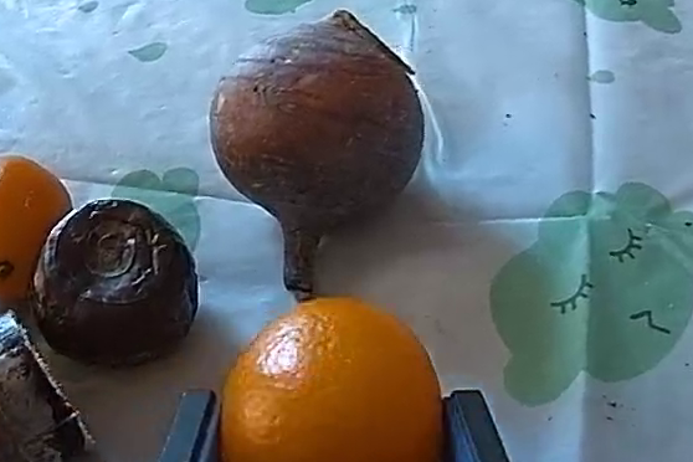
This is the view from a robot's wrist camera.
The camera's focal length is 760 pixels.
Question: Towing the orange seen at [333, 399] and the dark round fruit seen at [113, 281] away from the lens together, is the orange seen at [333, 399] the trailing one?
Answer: yes

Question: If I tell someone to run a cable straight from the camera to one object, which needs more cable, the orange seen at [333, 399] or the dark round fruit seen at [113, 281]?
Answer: the dark round fruit

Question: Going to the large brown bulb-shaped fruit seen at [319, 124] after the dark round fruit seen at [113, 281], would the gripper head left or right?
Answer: right

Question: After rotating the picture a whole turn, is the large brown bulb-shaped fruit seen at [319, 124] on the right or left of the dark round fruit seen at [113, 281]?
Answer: right

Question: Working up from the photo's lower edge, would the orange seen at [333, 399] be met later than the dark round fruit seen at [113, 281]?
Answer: no

